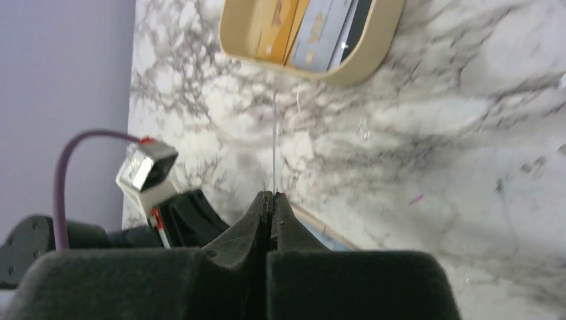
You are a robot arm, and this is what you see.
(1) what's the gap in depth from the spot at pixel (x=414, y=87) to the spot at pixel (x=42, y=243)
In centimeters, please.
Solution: Around 3.4 centimeters
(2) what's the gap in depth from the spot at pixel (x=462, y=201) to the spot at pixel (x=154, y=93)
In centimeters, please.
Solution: Around 37.1 centimeters
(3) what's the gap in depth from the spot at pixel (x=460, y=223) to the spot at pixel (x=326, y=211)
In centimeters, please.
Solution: Around 7.6 centimeters
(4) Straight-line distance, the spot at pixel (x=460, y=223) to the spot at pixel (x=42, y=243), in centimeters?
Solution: Around 32.4 centimeters
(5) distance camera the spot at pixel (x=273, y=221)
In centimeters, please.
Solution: Around 10.1 centimeters
